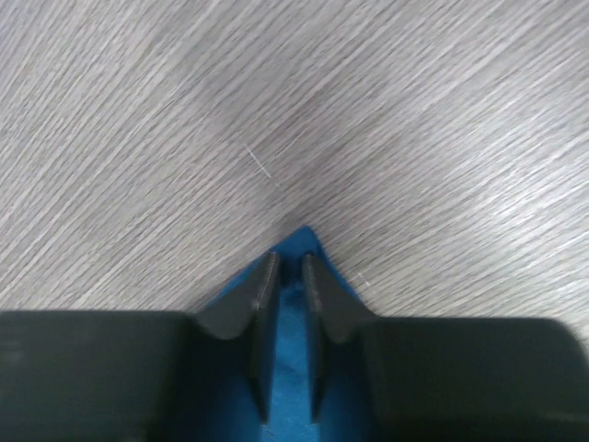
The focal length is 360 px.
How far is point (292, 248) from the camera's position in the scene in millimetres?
151

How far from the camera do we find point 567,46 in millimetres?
115

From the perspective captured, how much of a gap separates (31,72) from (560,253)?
0.234 meters

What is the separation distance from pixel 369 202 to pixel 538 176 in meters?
0.060

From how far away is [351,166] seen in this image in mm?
140

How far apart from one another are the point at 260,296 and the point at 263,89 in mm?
84

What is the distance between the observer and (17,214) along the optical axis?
18.6 centimetres

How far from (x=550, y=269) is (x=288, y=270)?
0.100 metres

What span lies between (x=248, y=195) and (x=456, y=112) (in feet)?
0.282

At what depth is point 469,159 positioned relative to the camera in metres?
0.130

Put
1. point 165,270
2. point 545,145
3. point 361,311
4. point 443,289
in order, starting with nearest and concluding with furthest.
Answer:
point 361,311, point 545,145, point 443,289, point 165,270

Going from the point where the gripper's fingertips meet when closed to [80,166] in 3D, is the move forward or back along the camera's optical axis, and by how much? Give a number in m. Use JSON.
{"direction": "forward", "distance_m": 0.020}

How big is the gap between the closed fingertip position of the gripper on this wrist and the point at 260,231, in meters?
0.019

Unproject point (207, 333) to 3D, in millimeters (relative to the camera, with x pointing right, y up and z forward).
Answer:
(-10, -13, 42)

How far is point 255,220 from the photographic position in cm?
15.5

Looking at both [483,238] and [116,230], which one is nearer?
[483,238]

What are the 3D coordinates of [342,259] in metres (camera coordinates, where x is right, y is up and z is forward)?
(0.020, -0.016, 0.151)

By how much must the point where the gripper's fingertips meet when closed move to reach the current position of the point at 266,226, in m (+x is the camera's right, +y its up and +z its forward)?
(-0.010, 0.016, 0.005)

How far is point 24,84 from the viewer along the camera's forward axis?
165mm

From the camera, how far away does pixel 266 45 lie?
0.448 ft

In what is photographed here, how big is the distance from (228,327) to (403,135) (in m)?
0.096

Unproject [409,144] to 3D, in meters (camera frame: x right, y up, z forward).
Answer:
(0.042, 0.028, 0.133)

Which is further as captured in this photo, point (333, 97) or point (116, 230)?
point (116, 230)

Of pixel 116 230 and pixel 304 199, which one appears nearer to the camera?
pixel 304 199

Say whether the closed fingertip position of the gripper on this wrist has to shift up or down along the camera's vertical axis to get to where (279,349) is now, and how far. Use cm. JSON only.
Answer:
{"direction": "down", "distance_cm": 4.1}

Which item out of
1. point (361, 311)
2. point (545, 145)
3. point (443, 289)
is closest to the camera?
point (361, 311)

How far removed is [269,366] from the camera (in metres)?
0.104
